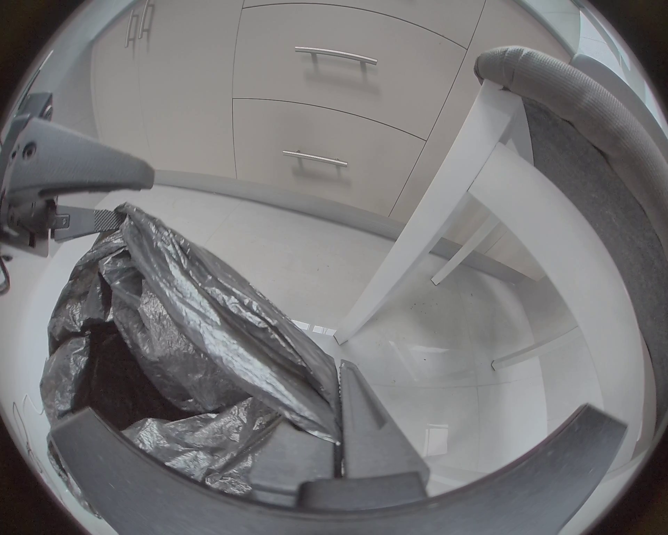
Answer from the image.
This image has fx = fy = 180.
Point <421, 287> and point <384, 153>: which is further from the camera? Reply in plain English. Answer: Looks like point <421, 287>.
Is the distance from the camera to point <469, 360> greater than the distance to point <390, 389>? Answer: yes
is point <478, 248> further away than 700 mm from cam Answer: no
What distance separates point <279, 223> from the camera (millimeters)? Reply in plain English. Answer: The depth is 537 mm.
